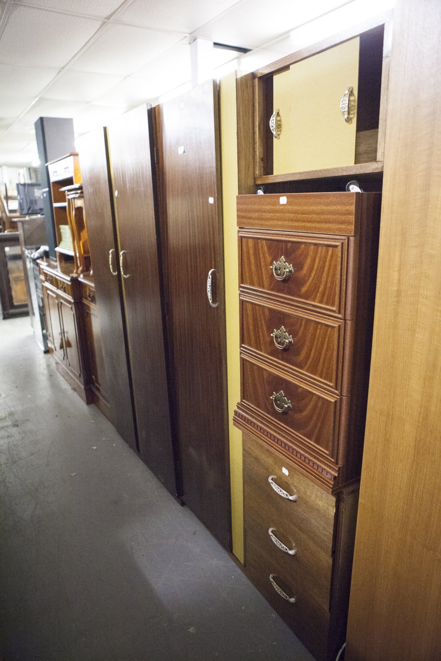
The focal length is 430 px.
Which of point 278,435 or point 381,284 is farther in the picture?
point 278,435

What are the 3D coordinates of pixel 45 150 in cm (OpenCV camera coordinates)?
(-171, -176, 418)

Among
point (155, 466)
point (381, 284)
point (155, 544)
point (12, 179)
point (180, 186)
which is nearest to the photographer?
point (381, 284)

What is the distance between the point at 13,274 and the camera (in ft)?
18.6

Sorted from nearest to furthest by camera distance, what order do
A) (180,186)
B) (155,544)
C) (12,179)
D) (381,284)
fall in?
(381,284) < (180,186) < (155,544) < (12,179)

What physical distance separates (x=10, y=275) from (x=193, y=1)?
409 cm

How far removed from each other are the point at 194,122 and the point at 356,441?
44.6 inches

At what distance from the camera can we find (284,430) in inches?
48.4

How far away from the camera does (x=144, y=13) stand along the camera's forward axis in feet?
9.84

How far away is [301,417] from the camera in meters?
1.15

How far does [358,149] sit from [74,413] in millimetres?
2700

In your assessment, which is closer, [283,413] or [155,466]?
[283,413]

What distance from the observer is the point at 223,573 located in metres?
1.72

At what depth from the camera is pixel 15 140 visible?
840cm

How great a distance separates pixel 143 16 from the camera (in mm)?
3061

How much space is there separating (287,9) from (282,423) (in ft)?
10.6

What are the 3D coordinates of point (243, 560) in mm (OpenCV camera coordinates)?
(92, 916, 1699)

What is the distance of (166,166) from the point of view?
5.50 feet

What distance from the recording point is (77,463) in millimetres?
2510

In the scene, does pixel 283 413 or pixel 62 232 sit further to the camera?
pixel 62 232

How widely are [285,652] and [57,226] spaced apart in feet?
12.0

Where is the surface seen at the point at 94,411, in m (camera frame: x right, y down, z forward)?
(-0.93, 0.60, 3.15)

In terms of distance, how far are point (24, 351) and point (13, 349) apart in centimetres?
19
